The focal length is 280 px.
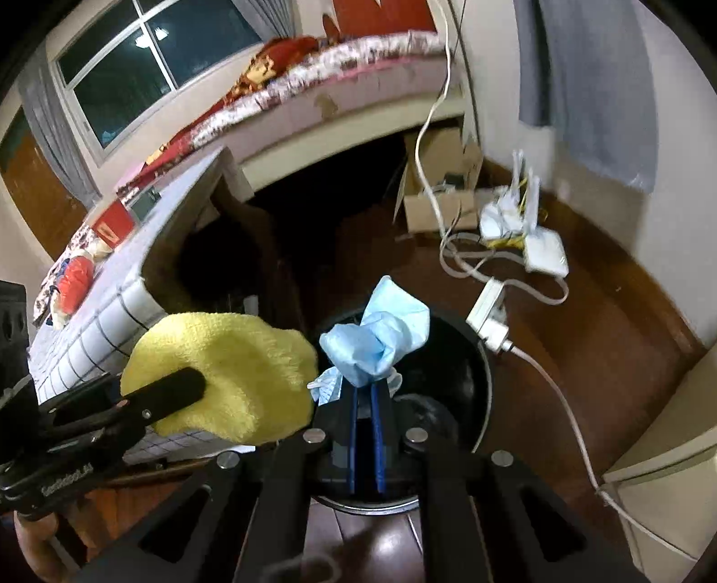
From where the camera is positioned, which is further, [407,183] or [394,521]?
[407,183]

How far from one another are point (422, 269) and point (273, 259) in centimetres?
39.9

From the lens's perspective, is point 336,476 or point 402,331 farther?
point 402,331

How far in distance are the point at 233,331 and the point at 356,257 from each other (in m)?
0.674

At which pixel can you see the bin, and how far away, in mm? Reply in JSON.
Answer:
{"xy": [475, 359], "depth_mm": 264}

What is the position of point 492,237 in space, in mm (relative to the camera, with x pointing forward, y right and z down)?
(645, 342, -142)

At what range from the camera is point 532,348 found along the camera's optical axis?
0.453m

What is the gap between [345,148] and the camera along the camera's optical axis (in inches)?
28.28

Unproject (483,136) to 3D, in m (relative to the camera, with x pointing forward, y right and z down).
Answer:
(0.772, 0.421, -0.535)

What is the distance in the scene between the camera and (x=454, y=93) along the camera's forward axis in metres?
0.668

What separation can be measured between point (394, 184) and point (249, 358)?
98.3 cm

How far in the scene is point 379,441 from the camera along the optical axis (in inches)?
2.92

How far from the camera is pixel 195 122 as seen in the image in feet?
4.092

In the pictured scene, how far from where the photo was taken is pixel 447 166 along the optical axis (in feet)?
2.735

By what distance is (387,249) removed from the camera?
0.773 meters

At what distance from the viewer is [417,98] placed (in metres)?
0.658

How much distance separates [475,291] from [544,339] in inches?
7.63

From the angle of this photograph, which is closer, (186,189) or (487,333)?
(186,189)

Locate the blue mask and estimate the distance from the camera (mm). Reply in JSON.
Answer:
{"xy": [380, 341], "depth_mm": 107}

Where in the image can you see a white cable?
(555,387)
